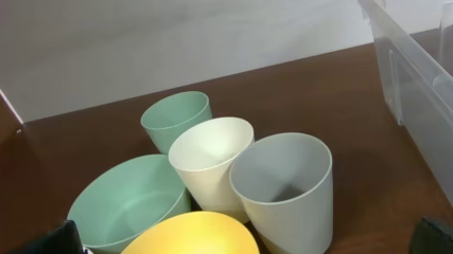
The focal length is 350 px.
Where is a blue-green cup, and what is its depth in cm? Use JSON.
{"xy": [181, 110], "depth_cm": 41.0}
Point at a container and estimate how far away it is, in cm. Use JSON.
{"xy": [451, 14], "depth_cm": 39.8}
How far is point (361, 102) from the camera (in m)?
0.446
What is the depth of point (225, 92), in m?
0.581
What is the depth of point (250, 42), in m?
0.606
